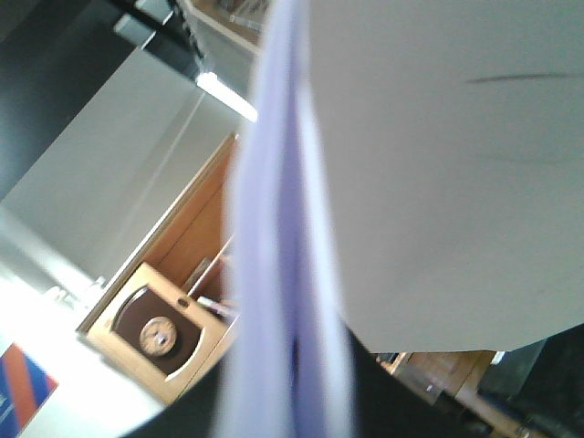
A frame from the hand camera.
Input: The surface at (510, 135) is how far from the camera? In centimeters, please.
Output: Around 27.3cm
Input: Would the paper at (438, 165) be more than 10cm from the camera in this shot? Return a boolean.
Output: True
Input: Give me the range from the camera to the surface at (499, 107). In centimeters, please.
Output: Around 27.1cm
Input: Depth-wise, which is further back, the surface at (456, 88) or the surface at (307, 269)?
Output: The surface at (456, 88)
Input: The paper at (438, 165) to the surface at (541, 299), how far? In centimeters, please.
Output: Around 20.7cm
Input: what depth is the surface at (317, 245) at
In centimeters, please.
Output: Around 13.9cm
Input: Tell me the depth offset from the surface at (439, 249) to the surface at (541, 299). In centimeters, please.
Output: Around 7.6cm
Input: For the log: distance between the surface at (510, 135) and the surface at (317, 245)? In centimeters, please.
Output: Around 18.9cm
